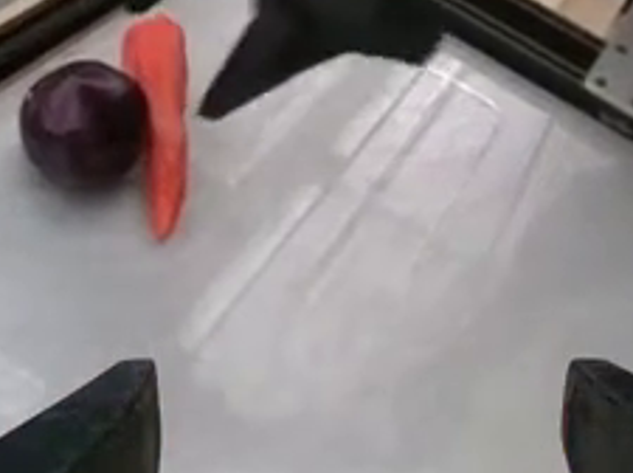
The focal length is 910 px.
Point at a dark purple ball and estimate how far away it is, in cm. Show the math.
Location: (85, 122)
Endpoints: (21, 125), (147, 125)
Size in pixels = 147 - 21 = 126 px
Real size ≈ 6.4 cm
Depth = focal length · real size / size in pixels = 910 · 6.4 / 126 = 46.2 cm
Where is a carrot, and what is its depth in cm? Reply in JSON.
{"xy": [153, 52], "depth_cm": 53.2}
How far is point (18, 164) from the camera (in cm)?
49.2
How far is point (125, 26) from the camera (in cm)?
58.2
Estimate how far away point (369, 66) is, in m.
0.627
